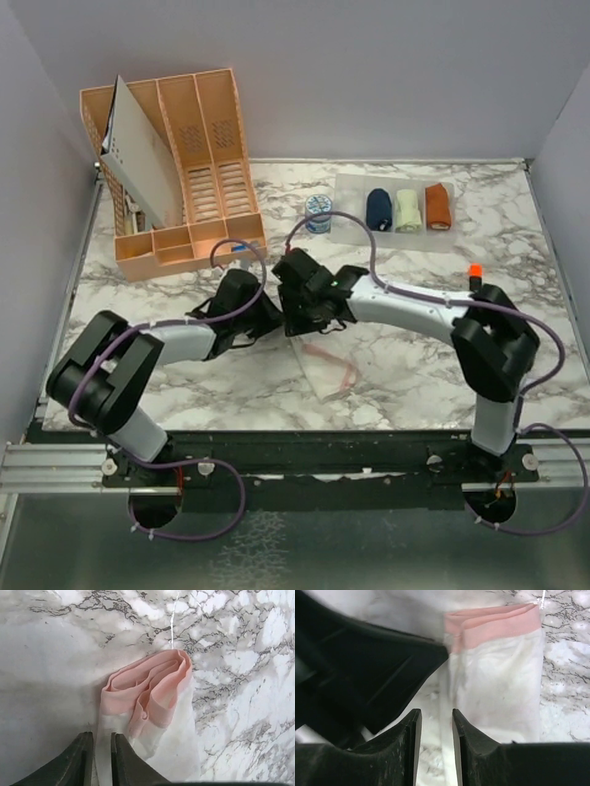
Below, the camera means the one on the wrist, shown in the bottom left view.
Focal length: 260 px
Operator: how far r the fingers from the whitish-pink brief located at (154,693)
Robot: 40 millimetres
